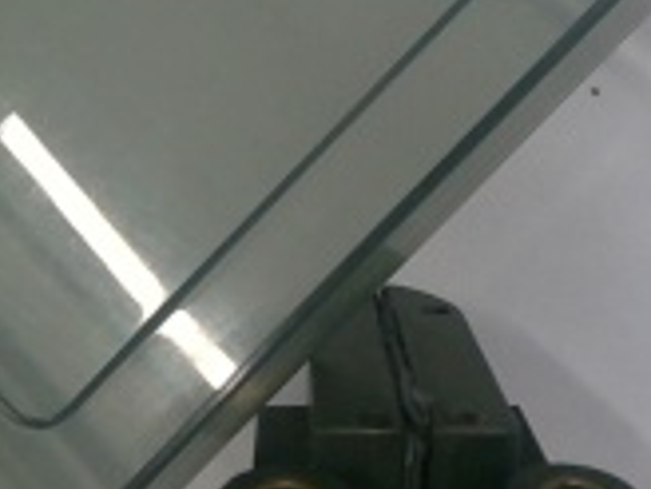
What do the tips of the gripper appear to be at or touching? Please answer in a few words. The edge of a transparent panel
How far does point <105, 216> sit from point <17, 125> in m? 0.021
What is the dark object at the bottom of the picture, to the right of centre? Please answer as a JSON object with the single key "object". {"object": "robot gripper"}
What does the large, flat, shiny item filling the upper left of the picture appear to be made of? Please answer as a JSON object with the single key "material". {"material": "clear glass or plastic"}
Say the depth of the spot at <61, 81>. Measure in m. 0.126
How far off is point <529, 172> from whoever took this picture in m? 0.119
